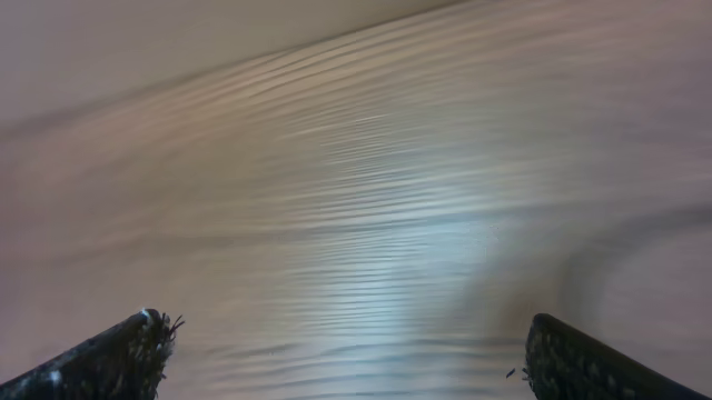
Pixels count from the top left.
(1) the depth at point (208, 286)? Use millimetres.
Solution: 309 millimetres
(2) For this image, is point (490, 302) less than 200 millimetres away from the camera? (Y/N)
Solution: N
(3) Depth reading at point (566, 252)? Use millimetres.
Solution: 235 millimetres
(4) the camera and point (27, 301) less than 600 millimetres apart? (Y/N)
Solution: Y
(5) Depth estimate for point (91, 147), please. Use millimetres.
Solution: 384 millimetres
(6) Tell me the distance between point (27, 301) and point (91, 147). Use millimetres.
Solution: 172 millimetres
